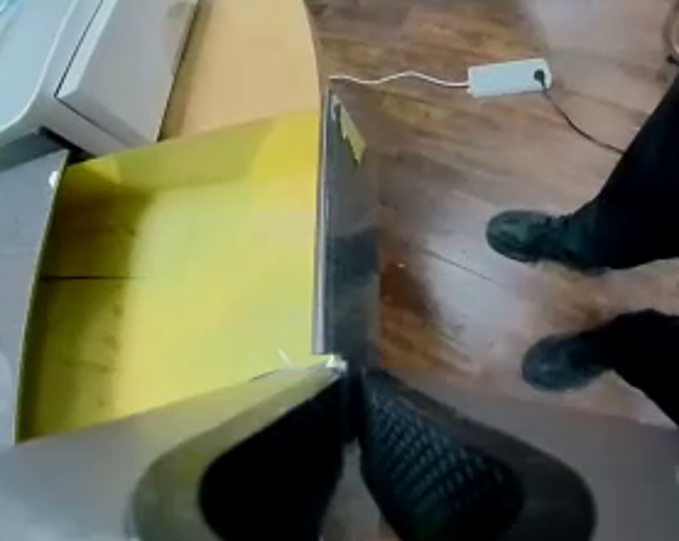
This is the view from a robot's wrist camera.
> Point to the yellow drawer, then give the depth in cm.
(x=180, y=268), 18 centimeters
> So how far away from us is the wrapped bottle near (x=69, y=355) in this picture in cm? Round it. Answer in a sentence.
The camera can't see the wrapped bottle from here.
> I'm trying to tell which is farther from the camera, the spot at pixel (x=140, y=290) or the spot at pixel (x=378, y=84). Answer in a sentence.
My answer is the spot at pixel (x=378, y=84).
